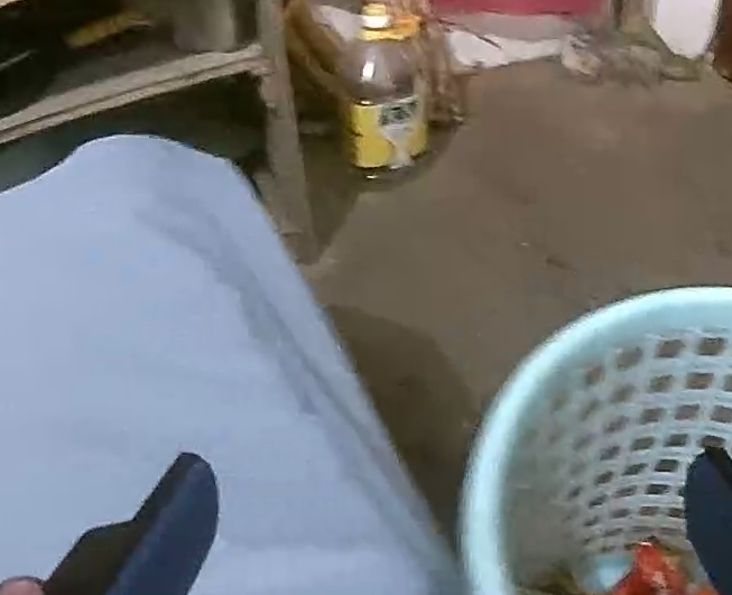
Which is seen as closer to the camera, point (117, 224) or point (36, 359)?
point (36, 359)

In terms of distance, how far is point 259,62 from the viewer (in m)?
0.922

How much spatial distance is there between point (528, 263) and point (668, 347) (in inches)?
31.59

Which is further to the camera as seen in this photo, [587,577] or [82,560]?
[587,577]

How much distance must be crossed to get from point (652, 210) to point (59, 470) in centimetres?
114.4

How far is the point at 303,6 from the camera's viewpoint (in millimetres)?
1195

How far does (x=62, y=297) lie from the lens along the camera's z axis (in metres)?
0.363

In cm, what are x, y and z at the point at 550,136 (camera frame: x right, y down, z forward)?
(38.5, -33.9, 137.9)

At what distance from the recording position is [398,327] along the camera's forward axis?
1.030m

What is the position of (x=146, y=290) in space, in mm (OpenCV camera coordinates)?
(-120, -3, 362)

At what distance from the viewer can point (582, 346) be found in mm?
288

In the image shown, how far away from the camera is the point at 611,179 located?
125.5cm

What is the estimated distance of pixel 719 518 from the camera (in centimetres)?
9.4

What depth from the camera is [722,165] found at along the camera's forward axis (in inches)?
50.20

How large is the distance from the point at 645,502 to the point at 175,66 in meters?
0.825

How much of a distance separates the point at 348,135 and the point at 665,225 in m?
0.604

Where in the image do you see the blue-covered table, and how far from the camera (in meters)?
[20, 383], 0.321 meters

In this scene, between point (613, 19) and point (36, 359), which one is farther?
point (613, 19)
